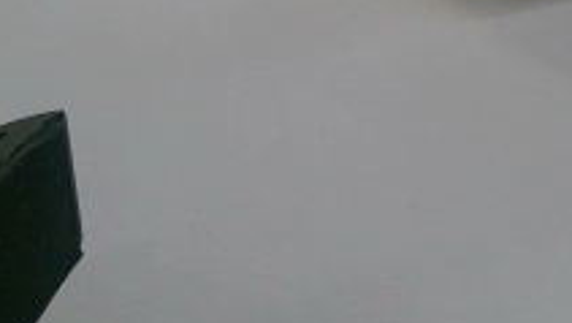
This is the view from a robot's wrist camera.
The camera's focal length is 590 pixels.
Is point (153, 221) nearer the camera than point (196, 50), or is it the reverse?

point (153, 221)

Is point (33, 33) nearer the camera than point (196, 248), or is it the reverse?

point (196, 248)

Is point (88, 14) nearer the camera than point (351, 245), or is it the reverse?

point (351, 245)

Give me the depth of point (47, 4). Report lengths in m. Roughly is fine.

0.33

